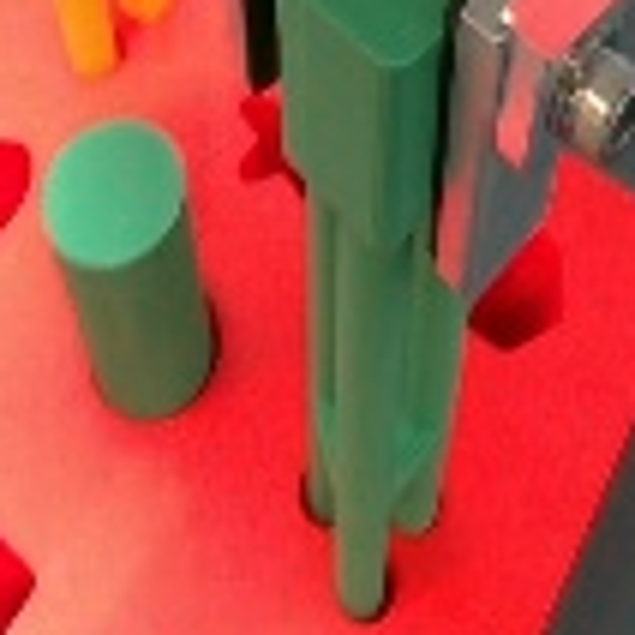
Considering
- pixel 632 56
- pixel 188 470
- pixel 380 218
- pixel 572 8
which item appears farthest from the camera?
pixel 632 56

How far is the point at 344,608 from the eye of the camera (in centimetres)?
21.8

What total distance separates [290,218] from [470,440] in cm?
7.2

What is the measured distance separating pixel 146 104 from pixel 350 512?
0.444 feet

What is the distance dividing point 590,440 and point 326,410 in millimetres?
75

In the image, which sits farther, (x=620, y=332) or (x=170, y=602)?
(x=620, y=332)

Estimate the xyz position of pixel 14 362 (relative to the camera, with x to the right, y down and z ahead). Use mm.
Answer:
(-81, 9, 251)

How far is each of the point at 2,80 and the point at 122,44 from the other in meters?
0.038

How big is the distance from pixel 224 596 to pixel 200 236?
81mm

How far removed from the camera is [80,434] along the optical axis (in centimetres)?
24.2

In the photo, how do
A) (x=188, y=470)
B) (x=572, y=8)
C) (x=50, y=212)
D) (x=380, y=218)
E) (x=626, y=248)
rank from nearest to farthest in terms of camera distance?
(x=572, y=8)
(x=380, y=218)
(x=50, y=212)
(x=188, y=470)
(x=626, y=248)

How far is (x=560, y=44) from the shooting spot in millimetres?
111

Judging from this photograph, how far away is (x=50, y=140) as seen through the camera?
28.4 cm

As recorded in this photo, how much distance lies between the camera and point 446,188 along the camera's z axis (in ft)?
0.441

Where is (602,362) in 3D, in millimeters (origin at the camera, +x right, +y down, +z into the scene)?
(75, 9, 246)

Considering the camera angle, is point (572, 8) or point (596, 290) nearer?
point (572, 8)

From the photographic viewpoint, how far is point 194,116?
28.7 cm

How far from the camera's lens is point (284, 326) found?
0.253 m

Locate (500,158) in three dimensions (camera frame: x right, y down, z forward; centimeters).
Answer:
(2.5, -1.6, 12.7)

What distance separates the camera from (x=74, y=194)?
0.211m

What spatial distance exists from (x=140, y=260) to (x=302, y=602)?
7.1 cm

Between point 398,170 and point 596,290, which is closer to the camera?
point 398,170

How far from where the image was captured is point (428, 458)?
209mm
